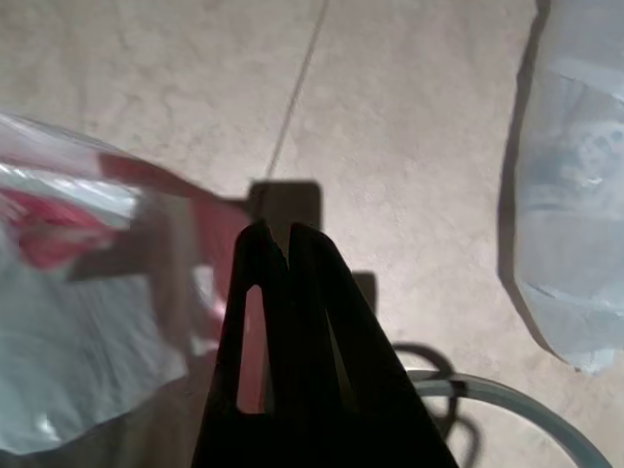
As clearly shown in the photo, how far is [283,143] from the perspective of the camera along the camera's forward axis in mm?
376

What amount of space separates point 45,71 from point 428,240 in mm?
282

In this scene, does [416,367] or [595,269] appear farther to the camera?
[416,367]

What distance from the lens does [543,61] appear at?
1.153 ft

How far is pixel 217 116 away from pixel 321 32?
0.289ft

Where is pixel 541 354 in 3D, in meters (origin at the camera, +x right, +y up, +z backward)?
(0.146, -0.078, -0.376)

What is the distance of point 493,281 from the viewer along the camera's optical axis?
377mm

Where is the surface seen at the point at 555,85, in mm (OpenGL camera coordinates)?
(135, 83, -337)

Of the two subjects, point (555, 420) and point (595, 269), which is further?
point (555, 420)

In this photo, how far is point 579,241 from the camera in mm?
320

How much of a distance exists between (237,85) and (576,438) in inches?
12.58

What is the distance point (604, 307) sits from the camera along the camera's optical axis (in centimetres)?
31.6

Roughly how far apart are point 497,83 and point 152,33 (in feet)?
0.755

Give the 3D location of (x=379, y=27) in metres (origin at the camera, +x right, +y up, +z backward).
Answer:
(0.042, 0.135, -0.380)

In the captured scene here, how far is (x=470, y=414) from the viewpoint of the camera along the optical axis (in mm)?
370

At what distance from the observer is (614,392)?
377mm

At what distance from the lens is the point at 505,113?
0.381m

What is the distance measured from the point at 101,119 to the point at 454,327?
0.273 metres

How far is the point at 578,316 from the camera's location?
32.7cm

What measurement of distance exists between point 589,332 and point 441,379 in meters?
0.092
